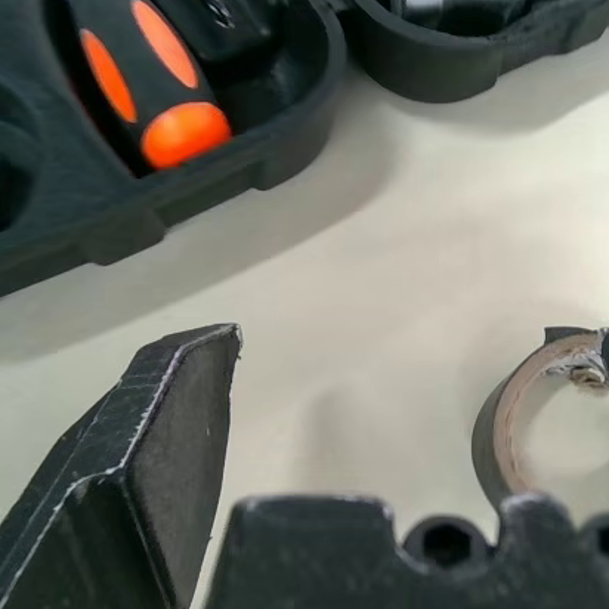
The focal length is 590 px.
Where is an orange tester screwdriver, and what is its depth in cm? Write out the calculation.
Location: (150, 79)
Edge pixels: (99, 84), (180, 40)
Apparent size = √((180 - 99)² + (84 - 40)²) = 92 px
Real size ≈ 2.3 cm
Distance = focal length × real size / apparent size = 590 × 2.3 / 92 = 14.8 cm
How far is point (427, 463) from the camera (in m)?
0.14
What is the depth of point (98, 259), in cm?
13.7
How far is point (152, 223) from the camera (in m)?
0.14
